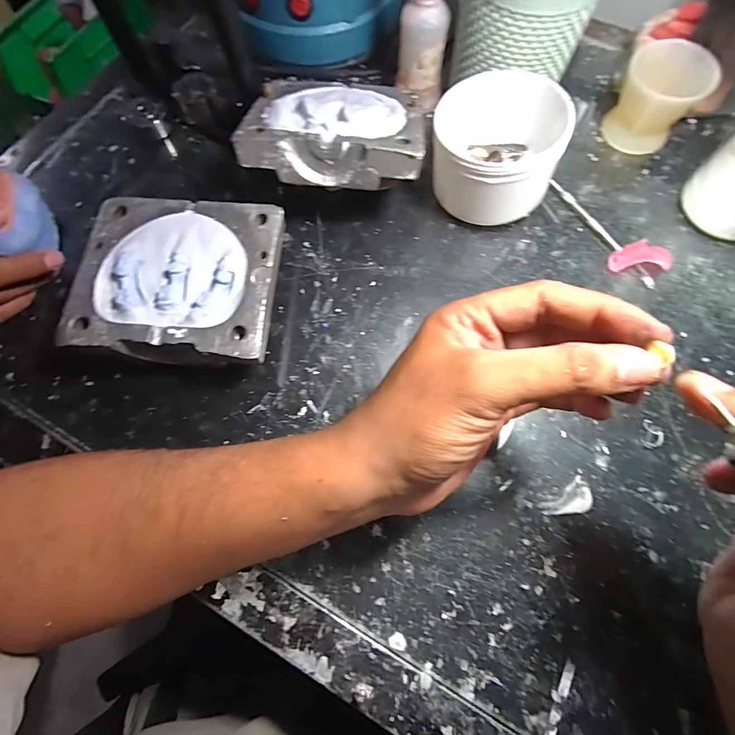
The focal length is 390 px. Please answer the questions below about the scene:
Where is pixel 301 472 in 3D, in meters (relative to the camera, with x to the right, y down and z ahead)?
(-0.028, 0.045, 0.166)

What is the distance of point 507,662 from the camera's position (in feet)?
0.711

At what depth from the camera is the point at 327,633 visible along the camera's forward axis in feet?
0.734

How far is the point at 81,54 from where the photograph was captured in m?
0.415

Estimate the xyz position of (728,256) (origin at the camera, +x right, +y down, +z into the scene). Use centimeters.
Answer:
(28.7, -8.8, 30.8)

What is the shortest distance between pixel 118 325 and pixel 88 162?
200 millimetres

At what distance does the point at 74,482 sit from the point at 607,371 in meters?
0.237

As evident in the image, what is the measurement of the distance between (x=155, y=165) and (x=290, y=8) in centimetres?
17.7

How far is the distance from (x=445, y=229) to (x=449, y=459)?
0.729 ft

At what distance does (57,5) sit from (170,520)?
0.629m

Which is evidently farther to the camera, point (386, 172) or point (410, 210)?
point (410, 210)

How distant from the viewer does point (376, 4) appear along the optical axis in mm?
353

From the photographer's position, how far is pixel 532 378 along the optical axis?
144 millimetres

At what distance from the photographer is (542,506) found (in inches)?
9.62

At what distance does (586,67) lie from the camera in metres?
0.382

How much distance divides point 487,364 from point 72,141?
41.9cm

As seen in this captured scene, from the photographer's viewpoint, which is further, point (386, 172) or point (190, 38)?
point (190, 38)

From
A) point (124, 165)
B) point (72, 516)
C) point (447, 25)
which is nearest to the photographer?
point (72, 516)

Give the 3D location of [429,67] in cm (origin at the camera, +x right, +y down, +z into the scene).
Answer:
(5.2, -25.1, 32.4)

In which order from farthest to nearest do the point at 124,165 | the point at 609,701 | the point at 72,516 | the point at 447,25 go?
the point at 124,165 > the point at 447,25 > the point at 609,701 > the point at 72,516

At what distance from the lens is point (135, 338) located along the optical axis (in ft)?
0.779

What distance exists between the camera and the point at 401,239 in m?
0.312

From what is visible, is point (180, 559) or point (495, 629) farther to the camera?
point (495, 629)
